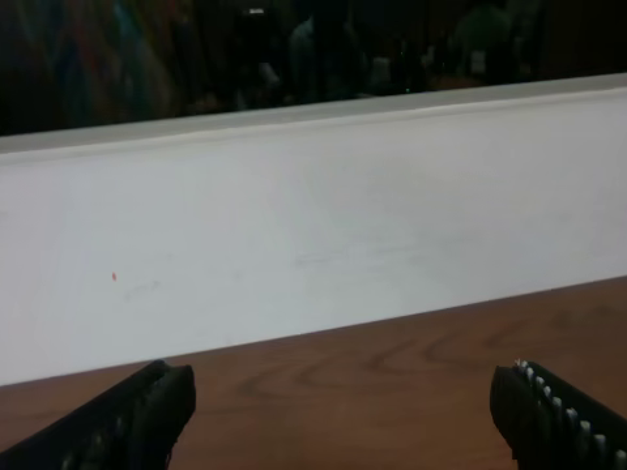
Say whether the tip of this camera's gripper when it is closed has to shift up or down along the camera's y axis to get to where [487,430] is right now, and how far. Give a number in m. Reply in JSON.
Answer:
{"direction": "down", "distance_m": 0.222}

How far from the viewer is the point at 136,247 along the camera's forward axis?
63.1 centimetres

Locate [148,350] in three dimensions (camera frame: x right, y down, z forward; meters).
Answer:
(-0.268, 0.189, 0.714)

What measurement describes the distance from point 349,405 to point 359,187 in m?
0.315

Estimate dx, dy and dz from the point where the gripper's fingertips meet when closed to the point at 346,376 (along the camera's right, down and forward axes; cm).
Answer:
(4.6, 18.3, 55.2)

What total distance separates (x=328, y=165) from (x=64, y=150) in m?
0.341

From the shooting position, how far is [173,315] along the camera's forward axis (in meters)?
0.690

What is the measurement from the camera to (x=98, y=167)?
57.5 centimetres

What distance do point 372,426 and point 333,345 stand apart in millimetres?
170

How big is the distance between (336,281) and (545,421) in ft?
2.054

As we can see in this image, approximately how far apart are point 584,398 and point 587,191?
2.469 ft

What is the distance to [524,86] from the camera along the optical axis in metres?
0.619

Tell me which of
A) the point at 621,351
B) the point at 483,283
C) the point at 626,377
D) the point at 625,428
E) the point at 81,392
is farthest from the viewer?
the point at 483,283

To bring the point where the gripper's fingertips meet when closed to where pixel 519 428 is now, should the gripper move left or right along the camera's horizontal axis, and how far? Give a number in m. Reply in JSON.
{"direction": "right", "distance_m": 0.037}

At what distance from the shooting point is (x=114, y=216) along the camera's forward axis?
606 mm

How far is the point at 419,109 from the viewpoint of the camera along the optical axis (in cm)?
58.9

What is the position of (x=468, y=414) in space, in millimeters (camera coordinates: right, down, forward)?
(211, 244, 560)

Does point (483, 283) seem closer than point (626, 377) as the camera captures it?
No

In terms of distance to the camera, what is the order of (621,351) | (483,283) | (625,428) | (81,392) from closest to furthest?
(625,428) < (621,351) < (81,392) < (483,283)

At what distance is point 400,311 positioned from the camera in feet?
2.451

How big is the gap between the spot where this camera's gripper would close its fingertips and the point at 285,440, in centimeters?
52.6

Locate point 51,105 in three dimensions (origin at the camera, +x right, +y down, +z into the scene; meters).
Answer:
(-0.341, -0.170, 0.577)

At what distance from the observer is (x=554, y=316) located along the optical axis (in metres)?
0.707

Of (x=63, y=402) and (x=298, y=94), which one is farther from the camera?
(x=63, y=402)

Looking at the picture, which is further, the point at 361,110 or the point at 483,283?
the point at 483,283

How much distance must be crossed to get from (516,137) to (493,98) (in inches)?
2.93

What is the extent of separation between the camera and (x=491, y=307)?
2.461 feet
